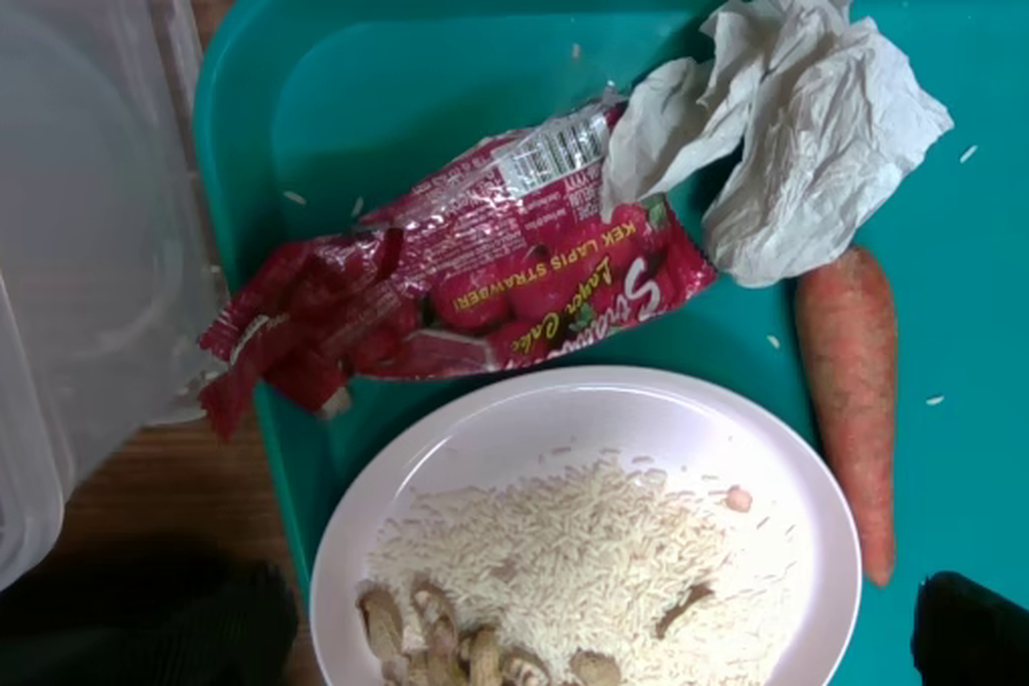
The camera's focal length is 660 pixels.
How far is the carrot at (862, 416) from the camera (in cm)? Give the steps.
Physical size ≈ 2.4 cm
Endpoints: (815, 422), (895, 413)
Size in pixels = √((895 − 815)² + (422 − 413)²) = 81 px
Depth = focal length × physical size ÷ size in pixels = 660 × 2.4 ÷ 81 = 19.6 cm
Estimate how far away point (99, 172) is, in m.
0.181
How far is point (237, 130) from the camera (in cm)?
17.3
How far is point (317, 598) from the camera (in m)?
0.213
